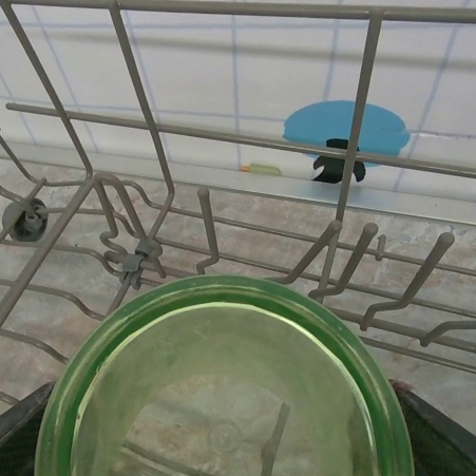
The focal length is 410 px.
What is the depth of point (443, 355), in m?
0.234
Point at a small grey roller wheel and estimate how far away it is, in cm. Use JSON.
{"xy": [29, 229], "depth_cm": 30.0}
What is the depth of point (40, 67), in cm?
22.3
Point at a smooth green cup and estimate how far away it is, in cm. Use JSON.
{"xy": [185, 380], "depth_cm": 9.8}
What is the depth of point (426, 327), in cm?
24.3
